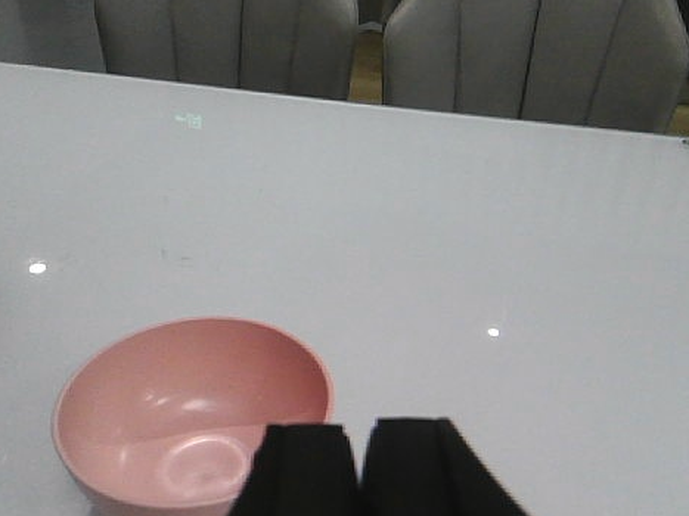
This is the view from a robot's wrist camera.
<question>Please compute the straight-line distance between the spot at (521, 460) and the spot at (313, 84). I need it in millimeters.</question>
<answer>~986 millimeters</answer>
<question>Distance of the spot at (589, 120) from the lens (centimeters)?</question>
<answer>Close to 120.0 centimeters.</answer>
